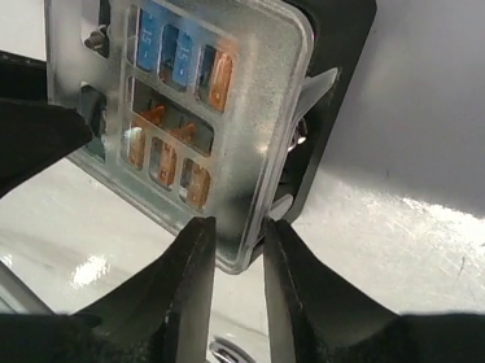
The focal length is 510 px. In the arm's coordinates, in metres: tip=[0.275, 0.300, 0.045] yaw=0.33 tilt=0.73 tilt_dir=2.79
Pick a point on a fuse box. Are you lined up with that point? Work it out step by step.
Fuse box: pixel (193, 73)
Where the gripper would land if it went straight down: (229, 228)
Offset right in the picture ≈ -0.008 m
Offset up in the picture ≈ 0.046 m
Picture right, in the arm's axes = (cos(yaw), sin(yaw)) = (cos(0.33), sin(0.33)) = (0.946, 0.324)
Picture up, in the arm's axes = (-sin(yaw), cos(yaw)) = (-0.324, 0.946)
Move = offset right × picture right + offset up × picture up = -0.008 × (0.946, 0.324) + 0.046 × (-0.324, 0.946) = (-0.022, 0.041) m
Goal = tip + move = (0.275, 0.300) + (-0.022, 0.041) = (0.253, 0.341) m
Distance to move = √((-0.022)² + 0.041²) = 0.047 m
Lined up (within 0.02 m)? 0.047 ≥ 0.02, so no
